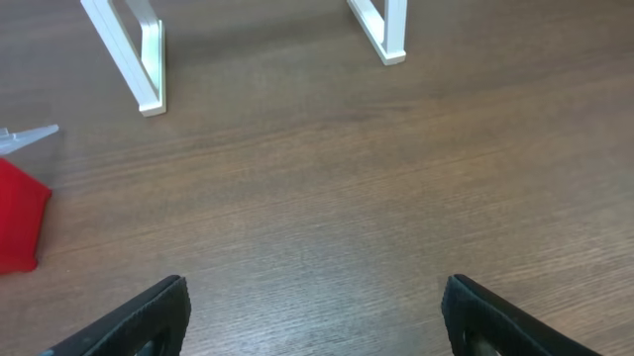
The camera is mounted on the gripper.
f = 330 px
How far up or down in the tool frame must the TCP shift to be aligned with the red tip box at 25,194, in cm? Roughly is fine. down by 7
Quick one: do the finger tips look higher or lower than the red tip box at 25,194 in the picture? lower
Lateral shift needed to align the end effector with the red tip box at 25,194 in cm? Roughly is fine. left by 26
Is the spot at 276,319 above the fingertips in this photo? no
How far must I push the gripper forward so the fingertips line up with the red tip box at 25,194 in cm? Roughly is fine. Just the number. 17
